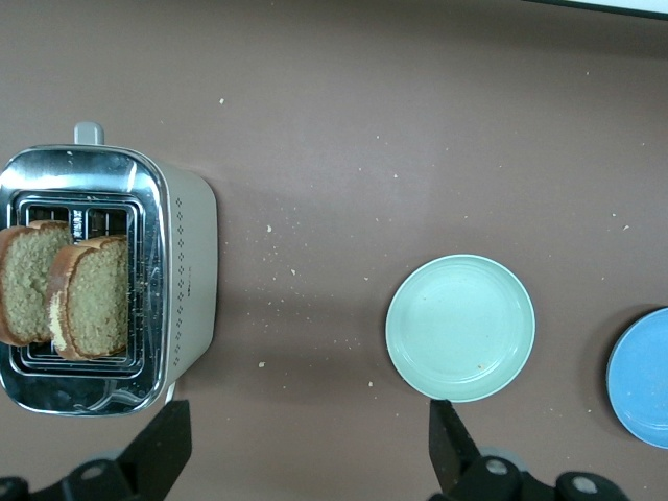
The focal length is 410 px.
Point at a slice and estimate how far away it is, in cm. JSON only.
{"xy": [87, 292], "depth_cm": 33.4}
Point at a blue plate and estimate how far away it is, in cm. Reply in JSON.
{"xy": [639, 359], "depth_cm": 55.7}
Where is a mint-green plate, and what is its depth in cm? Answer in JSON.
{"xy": [460, 328], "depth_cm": 55.0}
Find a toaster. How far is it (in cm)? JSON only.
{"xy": [110, 190], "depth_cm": 35.2}
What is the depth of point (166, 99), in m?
0.53
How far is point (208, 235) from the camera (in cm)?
48.3
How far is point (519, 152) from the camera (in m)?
0.54
